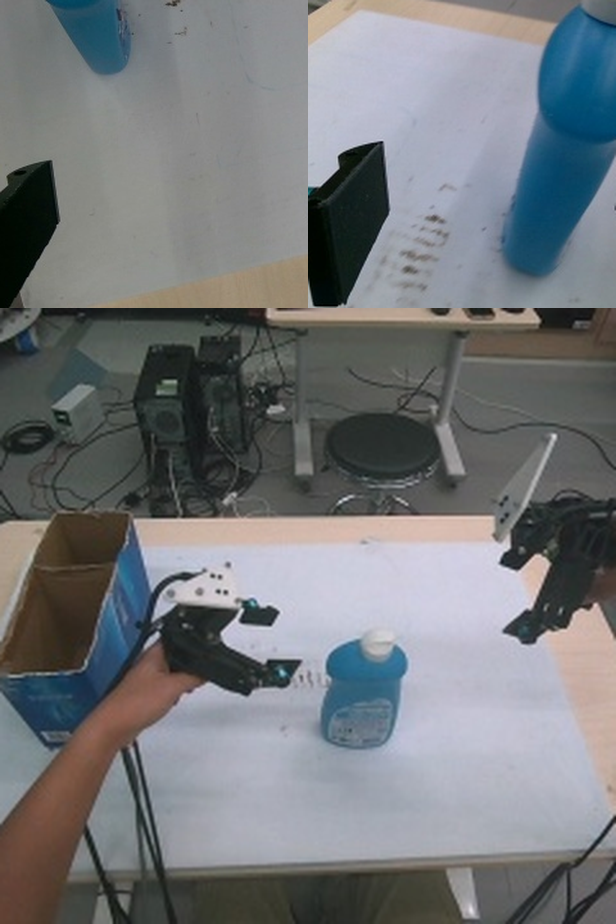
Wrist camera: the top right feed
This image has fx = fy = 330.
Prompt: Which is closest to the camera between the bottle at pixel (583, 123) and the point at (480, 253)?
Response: bottle at pixel (583, 123)

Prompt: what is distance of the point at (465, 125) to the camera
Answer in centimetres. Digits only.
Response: 34.0

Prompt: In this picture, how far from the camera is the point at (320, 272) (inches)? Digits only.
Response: 2.8

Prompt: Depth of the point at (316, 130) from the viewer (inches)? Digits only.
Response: 13.0

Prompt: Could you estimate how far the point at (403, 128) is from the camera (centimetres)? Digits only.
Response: 33.5

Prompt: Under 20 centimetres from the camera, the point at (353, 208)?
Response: yes

